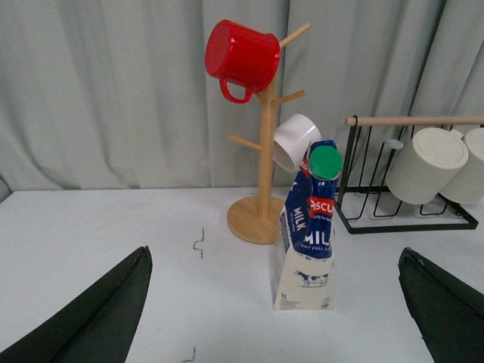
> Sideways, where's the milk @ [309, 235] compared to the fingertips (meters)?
0.057 m right
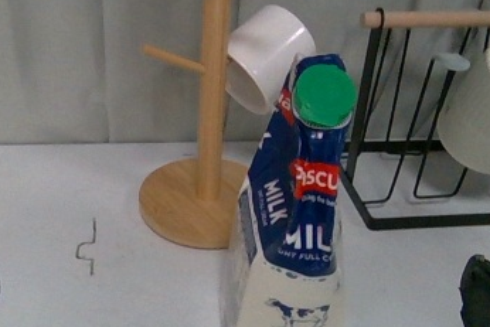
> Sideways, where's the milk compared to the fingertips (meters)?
0.057 m right
